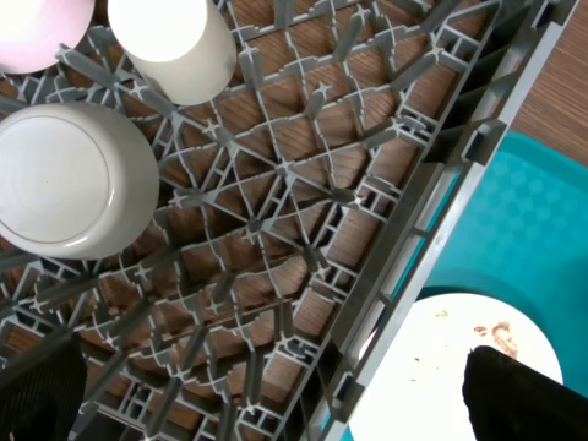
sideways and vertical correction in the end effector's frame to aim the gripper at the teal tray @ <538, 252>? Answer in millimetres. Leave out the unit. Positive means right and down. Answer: (233, 108)
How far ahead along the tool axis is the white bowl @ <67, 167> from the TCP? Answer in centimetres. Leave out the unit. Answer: 16.9
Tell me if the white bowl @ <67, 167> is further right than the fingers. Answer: Nope
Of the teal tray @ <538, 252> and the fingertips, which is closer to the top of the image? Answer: The teal tray @ <538, 252>
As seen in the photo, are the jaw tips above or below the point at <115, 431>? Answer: Above
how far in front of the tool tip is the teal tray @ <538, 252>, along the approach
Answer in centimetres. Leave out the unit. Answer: 23.4
